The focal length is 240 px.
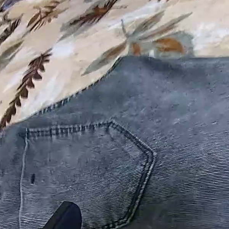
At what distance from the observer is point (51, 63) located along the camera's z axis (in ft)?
1.32

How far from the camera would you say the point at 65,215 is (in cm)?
10.1

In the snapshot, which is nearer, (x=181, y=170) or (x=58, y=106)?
(x=181, y=170)

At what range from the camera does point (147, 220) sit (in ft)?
0.52

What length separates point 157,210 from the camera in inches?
6.26

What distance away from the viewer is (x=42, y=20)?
60.1 centimetres

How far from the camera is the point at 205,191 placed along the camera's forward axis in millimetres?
151

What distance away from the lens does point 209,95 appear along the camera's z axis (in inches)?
7.99

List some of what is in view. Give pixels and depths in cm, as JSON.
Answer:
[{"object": "blue denim pants", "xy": [217, 149], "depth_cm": 16.5}]

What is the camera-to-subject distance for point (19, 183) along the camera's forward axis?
20.6 cm

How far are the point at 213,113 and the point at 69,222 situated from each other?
14.6 centimetres

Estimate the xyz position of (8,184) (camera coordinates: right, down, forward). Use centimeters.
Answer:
(-11.0, 6.4, 21.2)

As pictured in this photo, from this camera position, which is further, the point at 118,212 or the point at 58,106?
the point at 58,106

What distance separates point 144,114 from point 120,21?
9.13 inches

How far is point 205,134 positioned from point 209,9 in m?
0.23

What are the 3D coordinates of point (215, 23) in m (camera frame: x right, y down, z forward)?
(0.130, -0.129, 0.283)

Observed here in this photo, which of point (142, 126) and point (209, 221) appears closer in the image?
point (209, 221)

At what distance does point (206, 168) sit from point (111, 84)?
14.3 cm
